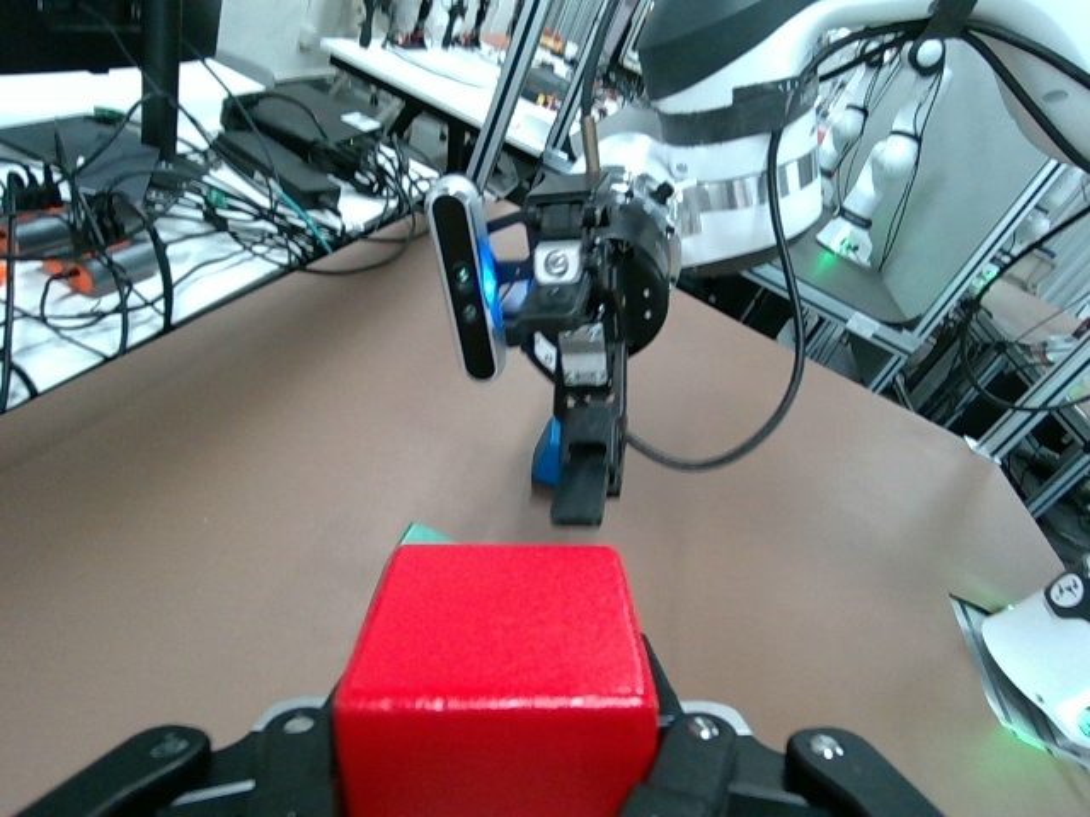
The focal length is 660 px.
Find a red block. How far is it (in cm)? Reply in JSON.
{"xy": [498, 688], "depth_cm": 10.2}
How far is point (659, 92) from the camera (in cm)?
42.7
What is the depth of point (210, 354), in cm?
66.7
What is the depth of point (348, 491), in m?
0.596
